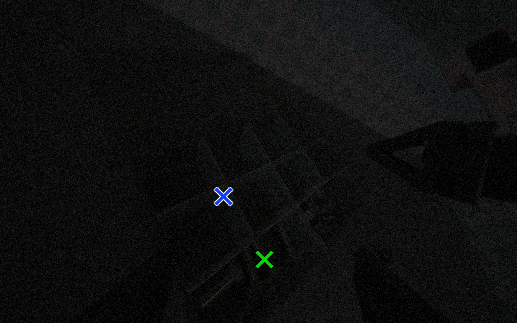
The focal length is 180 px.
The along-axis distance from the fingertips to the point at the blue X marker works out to eleven centimetres.
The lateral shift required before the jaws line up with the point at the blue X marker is four centimetres to the left.
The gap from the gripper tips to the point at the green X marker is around fifteen centimetres.
